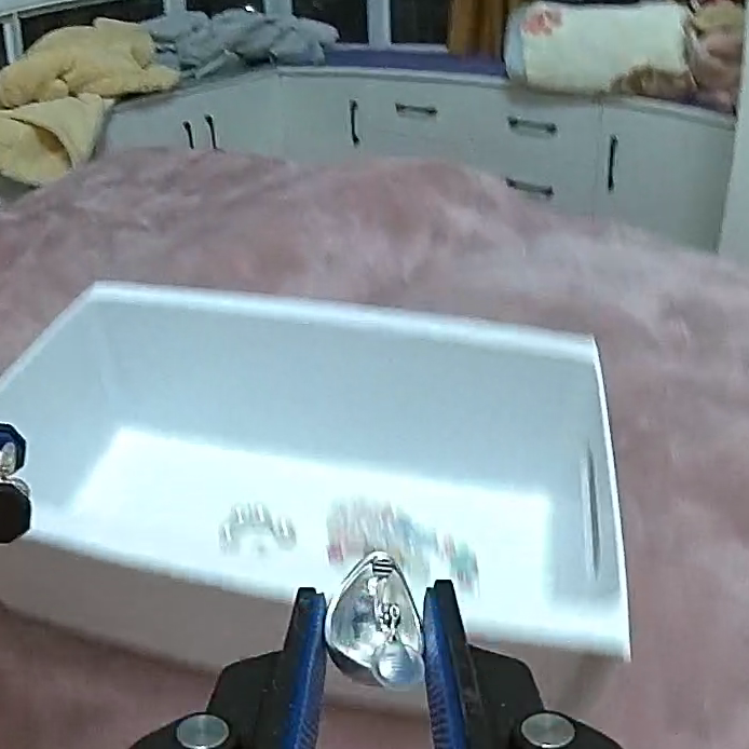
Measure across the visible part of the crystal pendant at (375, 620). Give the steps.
Actual size ~ 1.6 cm
Endpoints: (327, 622), (419, 619)
Size in pixels = sqrt((419 - 327)**2 + (622 - 619)**2) = 92 px
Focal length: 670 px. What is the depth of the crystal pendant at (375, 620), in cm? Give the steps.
Distance from the camera = focal length * actual size / size in pixels = 670 * 1.6 / 92 = 11.7 cm
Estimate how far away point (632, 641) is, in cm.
29.6
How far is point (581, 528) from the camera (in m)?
0.297
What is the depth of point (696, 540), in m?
0.342
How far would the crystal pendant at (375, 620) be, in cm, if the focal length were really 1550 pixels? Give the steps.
Distance from the camera = focal length * actual size / size in pixels = 1550 * 1.6 / 92 = 27.0 cm
